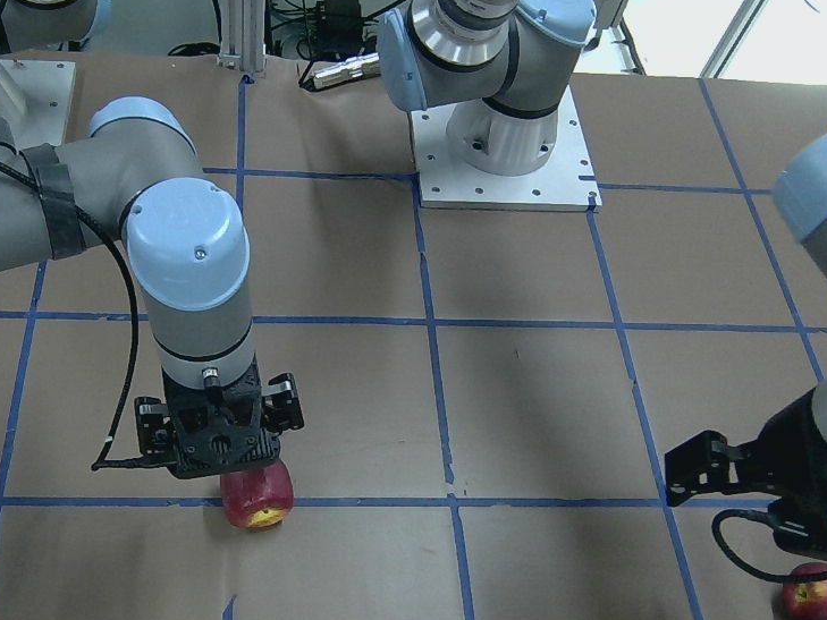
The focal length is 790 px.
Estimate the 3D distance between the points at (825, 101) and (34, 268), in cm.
120.2
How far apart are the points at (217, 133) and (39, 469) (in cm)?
54.7
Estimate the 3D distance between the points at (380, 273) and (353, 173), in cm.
17.2
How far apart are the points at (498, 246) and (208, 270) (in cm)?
65.0
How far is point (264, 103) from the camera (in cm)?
116.1
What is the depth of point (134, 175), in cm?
55.1
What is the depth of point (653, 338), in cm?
98.7
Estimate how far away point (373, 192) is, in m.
1.087
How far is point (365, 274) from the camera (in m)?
1.014
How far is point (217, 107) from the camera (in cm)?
115.0
